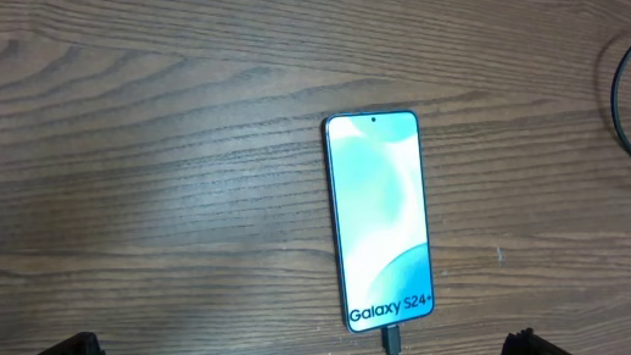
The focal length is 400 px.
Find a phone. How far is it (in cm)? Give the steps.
Pixel: (373, 142)
Edges: (369, 112), (391, 323)
Size in pixels = sqrt((391 - 369)^2 + (323 - 112)^2) = 212 px
True size ≈ 15.5 cm
Depth = focal length * true size / size in pixels = 400 * 15.5 / 212 = 29.2 cm
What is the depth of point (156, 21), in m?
0.243
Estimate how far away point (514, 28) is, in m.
0.330
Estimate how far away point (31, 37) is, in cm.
22.3
